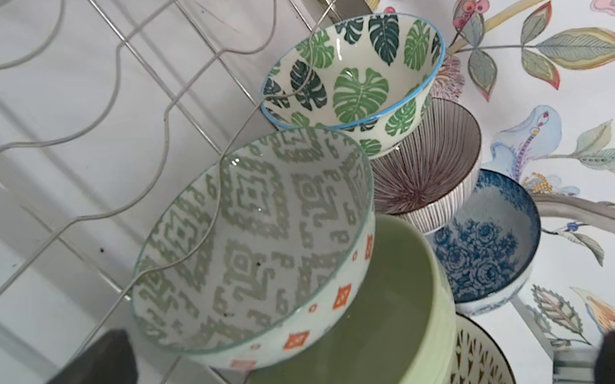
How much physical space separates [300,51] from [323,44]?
0.061ft

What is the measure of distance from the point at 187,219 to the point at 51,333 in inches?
2.88

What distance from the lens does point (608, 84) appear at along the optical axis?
399 mm

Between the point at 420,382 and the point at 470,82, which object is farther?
the point at 470,82

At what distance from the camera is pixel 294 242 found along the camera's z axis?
27.2cm

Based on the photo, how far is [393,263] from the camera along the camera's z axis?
0.823ft

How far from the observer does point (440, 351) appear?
8.72 inches

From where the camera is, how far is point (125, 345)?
0.104m

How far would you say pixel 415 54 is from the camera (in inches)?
12.20

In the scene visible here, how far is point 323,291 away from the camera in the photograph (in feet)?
0.608

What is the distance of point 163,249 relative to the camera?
10.00 inches

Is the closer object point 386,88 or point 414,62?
point 414,62

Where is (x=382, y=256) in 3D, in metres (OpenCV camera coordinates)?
(0.041, 0.030, 0.259)

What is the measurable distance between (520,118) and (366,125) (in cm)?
28.6

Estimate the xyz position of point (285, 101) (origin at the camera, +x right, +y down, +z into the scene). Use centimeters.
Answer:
(-1.4, -6.0, 32.1)

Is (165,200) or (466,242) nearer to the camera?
(165,200)

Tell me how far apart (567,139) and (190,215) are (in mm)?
388

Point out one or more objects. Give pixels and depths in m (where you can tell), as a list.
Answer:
- blue bowl (487, 244): 0.392 m
- geometric bowl (275, 212): 0.282 m
- leaf bowl (356, 82): 0.343 m
- ribbed bowl (420, 170)
